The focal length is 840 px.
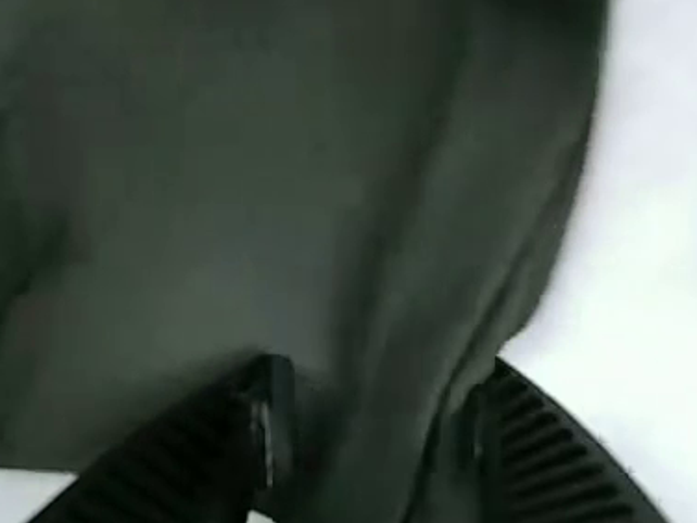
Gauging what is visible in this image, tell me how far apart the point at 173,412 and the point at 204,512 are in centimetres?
1.9

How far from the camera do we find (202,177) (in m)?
0.128

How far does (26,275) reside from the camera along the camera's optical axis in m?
0.135

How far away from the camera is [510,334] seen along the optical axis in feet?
0.412

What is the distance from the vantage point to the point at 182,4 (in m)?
0.122

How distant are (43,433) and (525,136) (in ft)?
0.294

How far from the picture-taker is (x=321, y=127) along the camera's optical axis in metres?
0.124

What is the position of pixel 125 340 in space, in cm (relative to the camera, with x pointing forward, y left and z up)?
(13.3, 3.6, -1.3)

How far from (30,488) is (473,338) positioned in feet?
0.276

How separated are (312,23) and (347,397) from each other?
5.7 cm

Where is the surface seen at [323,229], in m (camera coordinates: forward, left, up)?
(0.128, 0.004, 0.005)

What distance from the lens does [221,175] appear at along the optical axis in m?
0.127

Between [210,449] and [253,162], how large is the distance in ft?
0.142

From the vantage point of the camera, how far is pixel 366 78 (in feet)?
0.400

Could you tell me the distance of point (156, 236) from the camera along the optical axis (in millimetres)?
130

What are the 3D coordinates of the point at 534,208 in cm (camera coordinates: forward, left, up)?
(11.8, -2.6, 0.7)

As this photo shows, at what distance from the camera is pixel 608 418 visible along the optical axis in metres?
0.131

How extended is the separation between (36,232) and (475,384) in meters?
0.073
